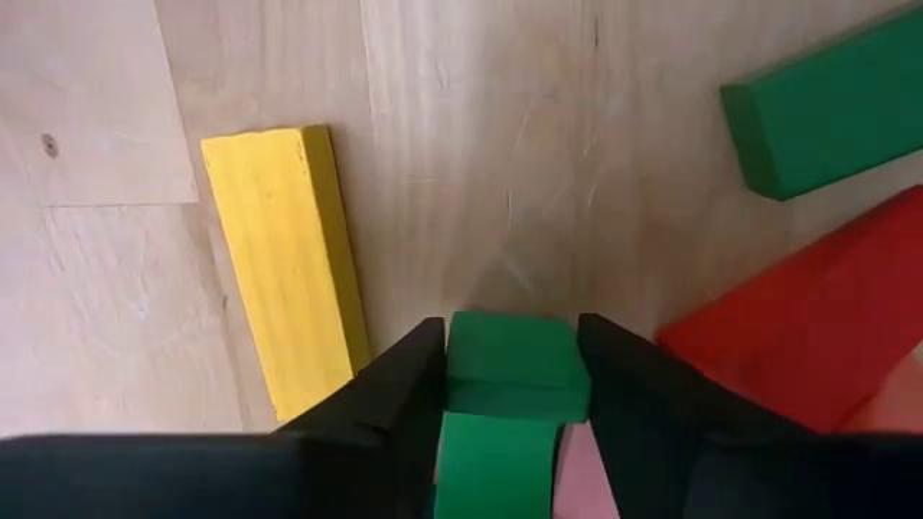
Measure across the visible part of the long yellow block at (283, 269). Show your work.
Real size ≈ 2.6 cm
Opposite edges: (238, 281), (351, 253)
Size in pixels = √((351 − 238)² + (281 − 253)²) = 116 px
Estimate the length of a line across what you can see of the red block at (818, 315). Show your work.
Real size ≈ 3.3 cm
Opposite edges: (786, 258), (866, 398)
Size in pixels = √((866 − 786)² + (398 − 258)²) = 161 px
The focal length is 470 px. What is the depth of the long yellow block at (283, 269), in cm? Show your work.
Distance = focal length × real size ÷ size in pixels = 470 × 2.6 ÷ 116 = 10.5 cm
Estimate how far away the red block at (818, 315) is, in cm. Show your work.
Distance = focal length × real size ÷ size in pixels = 470 × 3.3 ÷ 161 = 9.6 cm
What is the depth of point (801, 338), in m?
0.095
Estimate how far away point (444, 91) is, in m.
0.102
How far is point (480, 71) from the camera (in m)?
0.100
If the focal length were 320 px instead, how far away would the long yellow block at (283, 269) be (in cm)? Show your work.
Distance = focal length × real size ÷ size in pixels = 320 × 2.6 ÷ 116 = 7.2 cm
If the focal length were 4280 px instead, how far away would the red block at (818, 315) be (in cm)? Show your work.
Distance = focal length × real size ÷ size in pixels = 4280 × 3.3 ÷ 161 = 87.7 cm
